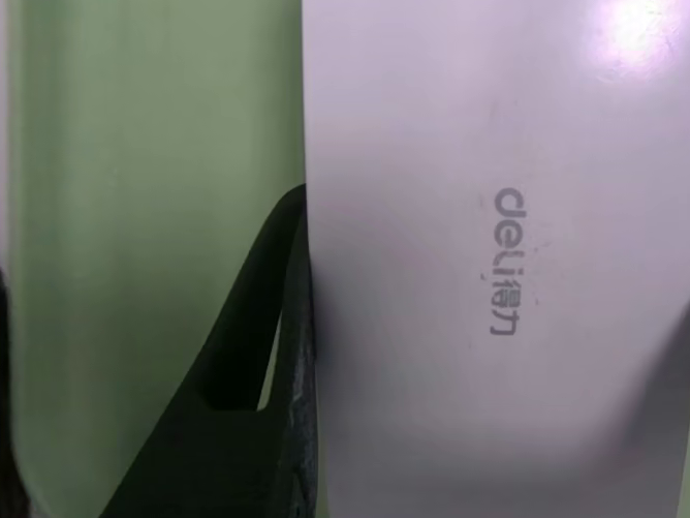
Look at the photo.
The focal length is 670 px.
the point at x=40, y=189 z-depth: 157mm
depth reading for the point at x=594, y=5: 99mm
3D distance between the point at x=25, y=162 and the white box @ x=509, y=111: 107mm
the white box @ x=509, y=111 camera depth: 105mm
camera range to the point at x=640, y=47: 99mm
